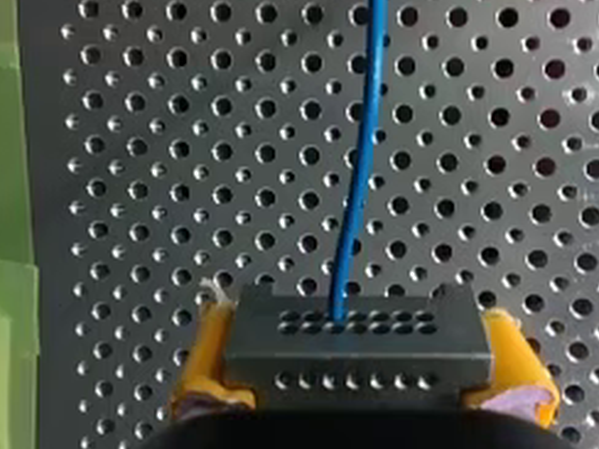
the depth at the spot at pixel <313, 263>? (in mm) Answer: 333 millimetres.
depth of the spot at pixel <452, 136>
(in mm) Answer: 309 millimetres.
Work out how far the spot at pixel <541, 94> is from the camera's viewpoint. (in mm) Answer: 298 millimetres.
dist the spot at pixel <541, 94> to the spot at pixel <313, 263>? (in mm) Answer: 122 millimetres.
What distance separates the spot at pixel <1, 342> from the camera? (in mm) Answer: 377 millimetres.
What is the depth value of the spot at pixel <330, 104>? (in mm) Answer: 317 millimetres.
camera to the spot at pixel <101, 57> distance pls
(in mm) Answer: 336 millimetres.
